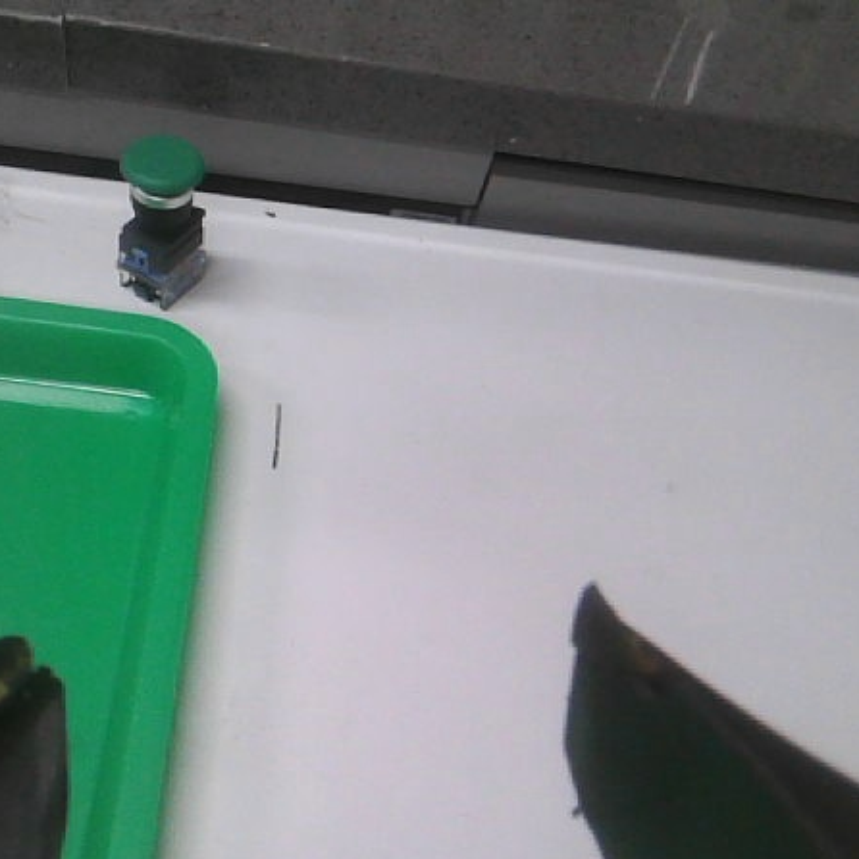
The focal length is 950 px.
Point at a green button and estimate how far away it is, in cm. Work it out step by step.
Position in the image: (162, 164)
Edge pixels: (122, 165), (205, 165)
Apparent size = 205 - 122 = 83 px
Physical size ≈ 3.7 cm
Depth = focal length · physical size / apparent size = 950 · 3.7 / 83 = 42.3 cm
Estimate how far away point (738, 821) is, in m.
0.07
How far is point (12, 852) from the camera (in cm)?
10.0
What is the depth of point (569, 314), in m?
0.51
